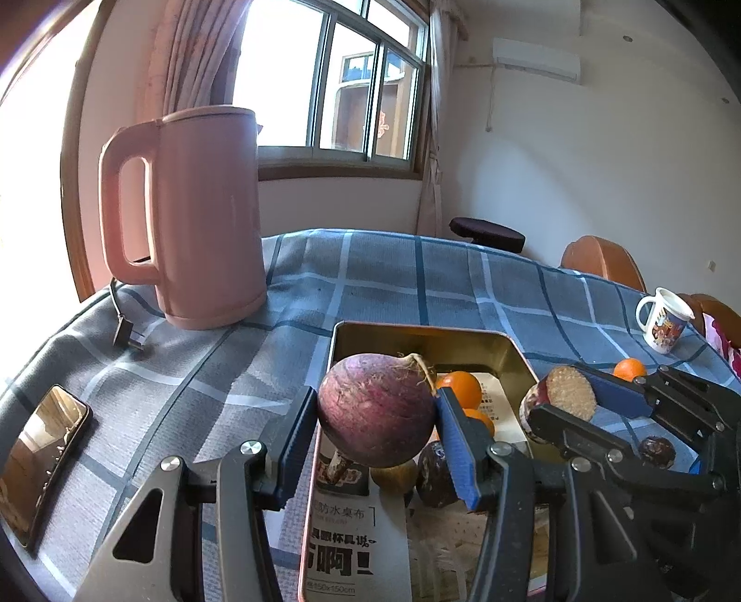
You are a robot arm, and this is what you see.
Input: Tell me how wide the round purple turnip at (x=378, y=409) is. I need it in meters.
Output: 0.045 m
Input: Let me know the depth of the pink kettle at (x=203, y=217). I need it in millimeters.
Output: 226 mm
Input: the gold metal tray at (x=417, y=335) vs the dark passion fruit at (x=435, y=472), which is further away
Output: The gold metal tray
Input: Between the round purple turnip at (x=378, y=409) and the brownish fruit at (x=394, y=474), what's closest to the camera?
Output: The round purple turnip
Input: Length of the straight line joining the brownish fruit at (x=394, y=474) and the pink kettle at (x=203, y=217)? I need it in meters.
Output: 0.267 m
